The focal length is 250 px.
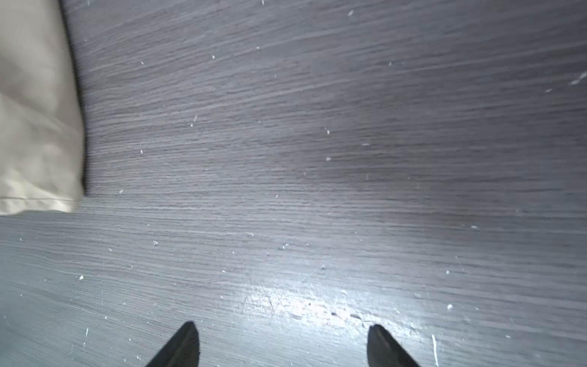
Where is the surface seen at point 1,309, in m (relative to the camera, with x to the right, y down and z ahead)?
(-0.402, 0.162, 0.328)

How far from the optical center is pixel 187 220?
18.9 centimetres

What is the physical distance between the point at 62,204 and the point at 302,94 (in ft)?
0.780

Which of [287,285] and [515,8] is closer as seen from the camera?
[515,8]

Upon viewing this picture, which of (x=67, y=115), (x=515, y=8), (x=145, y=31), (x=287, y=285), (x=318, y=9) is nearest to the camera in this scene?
(x=515, y=8)

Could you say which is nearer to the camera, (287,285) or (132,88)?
(287,285)

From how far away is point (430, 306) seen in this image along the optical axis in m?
0.134

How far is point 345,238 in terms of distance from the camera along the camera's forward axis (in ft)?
0.484

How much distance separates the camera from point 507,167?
0.388 feet

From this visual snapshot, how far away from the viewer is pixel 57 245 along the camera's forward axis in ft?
0.848

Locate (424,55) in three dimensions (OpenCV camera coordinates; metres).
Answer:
(0.062, -0.057, 0.126)

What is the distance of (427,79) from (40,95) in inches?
11.80

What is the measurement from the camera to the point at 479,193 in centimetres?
12.3

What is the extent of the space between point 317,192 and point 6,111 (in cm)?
27.4

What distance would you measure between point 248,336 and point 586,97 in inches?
8.43

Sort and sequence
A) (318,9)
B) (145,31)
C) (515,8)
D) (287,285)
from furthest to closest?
(145,31) → (287,285) → (318,9) → (515,8)

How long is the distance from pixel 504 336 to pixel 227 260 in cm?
16.1

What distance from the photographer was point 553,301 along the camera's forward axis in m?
0.117

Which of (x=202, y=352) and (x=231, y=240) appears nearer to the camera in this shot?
(x=231, y=240)

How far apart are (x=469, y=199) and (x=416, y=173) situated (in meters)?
0.026

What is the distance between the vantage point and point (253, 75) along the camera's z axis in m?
0.159

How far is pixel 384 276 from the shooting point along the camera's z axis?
14.2cm

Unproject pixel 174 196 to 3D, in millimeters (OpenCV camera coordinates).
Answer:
(-92, 9, 192)
